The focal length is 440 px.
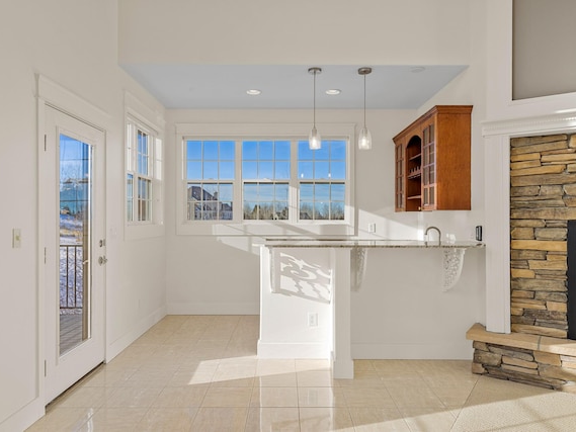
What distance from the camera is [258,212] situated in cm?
588

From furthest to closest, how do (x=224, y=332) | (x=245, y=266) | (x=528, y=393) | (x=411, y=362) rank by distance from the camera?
(x=245, y=266), (x=224, y=332), (x=411, y=362), (x=528, y=393)

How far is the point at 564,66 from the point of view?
3.34 meters

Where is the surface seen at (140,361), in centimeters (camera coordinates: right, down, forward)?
(-132, 130, 387)

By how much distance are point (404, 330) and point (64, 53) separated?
3517 millimetres

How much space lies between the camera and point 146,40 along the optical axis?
3984mm

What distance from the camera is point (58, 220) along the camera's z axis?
305 centimetres

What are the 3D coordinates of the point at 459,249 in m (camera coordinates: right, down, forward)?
(1.45, 0.28, 3.69)

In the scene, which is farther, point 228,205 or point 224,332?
point 228,205

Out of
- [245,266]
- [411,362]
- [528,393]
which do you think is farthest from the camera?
[245,266]

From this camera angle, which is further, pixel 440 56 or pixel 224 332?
pixel 224 332

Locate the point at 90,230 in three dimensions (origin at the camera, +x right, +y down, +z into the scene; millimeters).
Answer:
(-1609, 116, 3541)

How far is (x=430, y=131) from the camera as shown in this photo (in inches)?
165

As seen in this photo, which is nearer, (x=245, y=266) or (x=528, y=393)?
(x=528, y=393)

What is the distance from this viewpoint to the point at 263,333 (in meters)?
3.94

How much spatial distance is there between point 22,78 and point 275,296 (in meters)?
2.50

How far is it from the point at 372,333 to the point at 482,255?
1.19m

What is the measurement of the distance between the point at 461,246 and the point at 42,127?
126 inches

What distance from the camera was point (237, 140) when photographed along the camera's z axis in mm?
5818

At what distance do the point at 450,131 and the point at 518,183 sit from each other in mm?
777

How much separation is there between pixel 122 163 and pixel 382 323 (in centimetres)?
288

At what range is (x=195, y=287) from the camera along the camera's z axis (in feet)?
18.8

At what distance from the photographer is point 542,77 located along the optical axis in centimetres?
343
